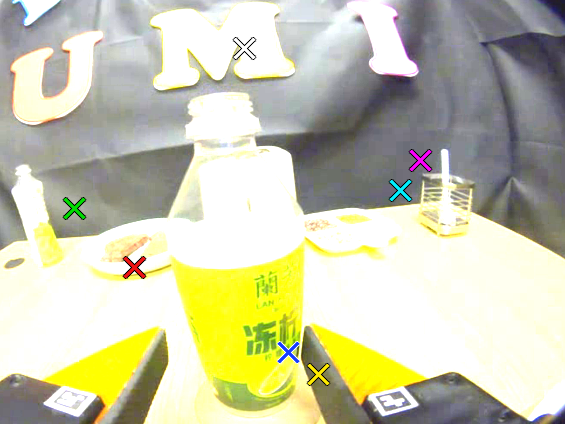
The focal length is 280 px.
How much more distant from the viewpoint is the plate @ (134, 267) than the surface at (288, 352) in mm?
roughly 225 millimeters
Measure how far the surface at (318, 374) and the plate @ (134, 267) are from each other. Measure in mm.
roughly 333 millimeters
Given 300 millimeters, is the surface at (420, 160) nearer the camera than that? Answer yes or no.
no
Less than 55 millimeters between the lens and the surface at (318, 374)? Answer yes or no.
no
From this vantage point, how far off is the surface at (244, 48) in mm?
roughly 549 millimeters
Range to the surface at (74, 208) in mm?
roughly 576 millimeters
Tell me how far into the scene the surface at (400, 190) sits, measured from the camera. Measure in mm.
roughly 711 millimeters
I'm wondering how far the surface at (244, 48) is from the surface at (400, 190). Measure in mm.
roughly 575 millimeters
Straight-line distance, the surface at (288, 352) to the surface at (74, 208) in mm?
roughly 712 millimeters
